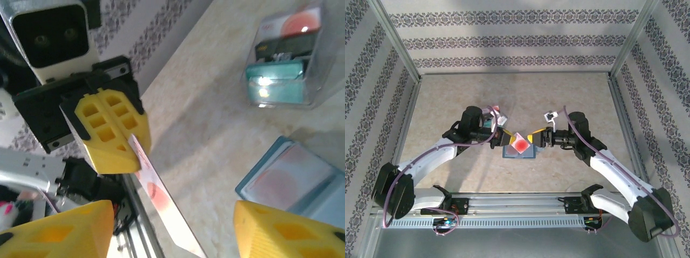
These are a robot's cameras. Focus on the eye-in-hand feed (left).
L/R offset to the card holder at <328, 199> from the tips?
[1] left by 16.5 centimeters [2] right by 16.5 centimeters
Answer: [2]
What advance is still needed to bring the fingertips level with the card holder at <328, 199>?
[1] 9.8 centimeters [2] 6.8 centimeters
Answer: [1]
